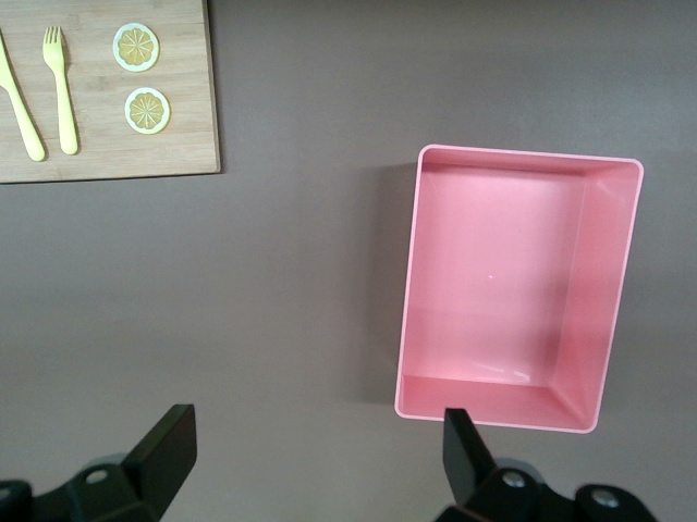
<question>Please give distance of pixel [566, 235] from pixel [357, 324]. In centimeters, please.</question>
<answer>30.8</answer>
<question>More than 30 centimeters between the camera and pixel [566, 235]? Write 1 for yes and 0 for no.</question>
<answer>1</answer>
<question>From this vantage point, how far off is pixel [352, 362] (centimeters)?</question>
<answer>60.7</answer>
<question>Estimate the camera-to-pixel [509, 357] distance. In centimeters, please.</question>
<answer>59.5</answer>
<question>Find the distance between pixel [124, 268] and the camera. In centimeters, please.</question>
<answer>60.2</answer>
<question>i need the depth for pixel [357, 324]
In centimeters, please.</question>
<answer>59.7</answer>
